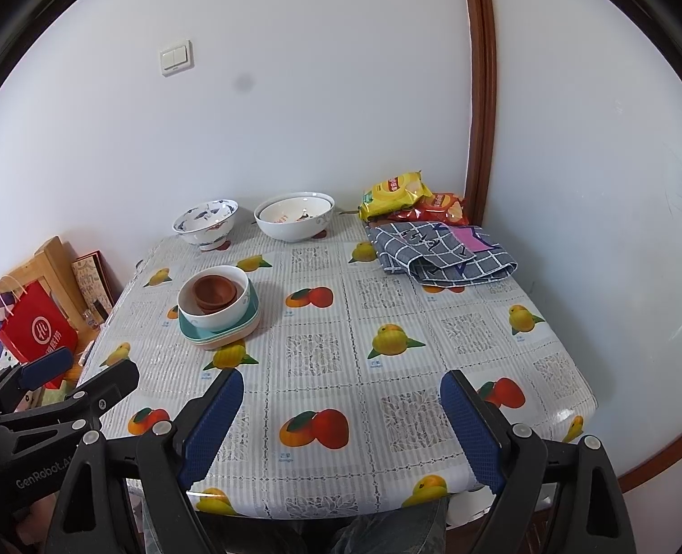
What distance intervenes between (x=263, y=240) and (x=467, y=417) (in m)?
0.646

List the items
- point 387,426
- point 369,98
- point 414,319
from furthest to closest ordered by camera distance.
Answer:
point 369,98
point 414,319
point 387,426

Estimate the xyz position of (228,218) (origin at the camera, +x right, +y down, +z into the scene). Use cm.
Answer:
(-26.5, -14.1, 61.3)

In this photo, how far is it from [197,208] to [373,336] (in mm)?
605

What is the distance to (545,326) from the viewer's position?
0.391 metres

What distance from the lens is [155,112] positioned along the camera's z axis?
21.30 inches

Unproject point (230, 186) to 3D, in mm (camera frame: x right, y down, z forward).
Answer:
(-309, -257, 709)

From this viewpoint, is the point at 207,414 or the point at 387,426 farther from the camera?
the point at 387,426

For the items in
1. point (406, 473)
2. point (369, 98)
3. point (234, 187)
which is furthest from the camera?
point (234, 187)

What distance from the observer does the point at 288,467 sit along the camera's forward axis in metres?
0.256

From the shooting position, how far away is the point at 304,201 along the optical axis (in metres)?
0.726

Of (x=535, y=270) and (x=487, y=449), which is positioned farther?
(x=535, y=270)

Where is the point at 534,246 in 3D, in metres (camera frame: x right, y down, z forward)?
(0.475, -0.084, 0.561)

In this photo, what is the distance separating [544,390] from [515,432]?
1.141 feet

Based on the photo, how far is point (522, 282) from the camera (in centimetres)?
62.5

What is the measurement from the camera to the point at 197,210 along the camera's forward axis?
694 mm

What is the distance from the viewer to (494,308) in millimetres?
440

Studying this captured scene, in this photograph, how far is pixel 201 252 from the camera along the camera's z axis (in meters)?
0.648

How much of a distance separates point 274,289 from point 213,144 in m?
0.459

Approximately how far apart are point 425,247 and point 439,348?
23.3 cm

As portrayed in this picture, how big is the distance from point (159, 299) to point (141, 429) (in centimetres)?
30.3

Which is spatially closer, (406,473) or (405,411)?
(406,473)

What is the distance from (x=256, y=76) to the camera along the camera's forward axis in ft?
1.802
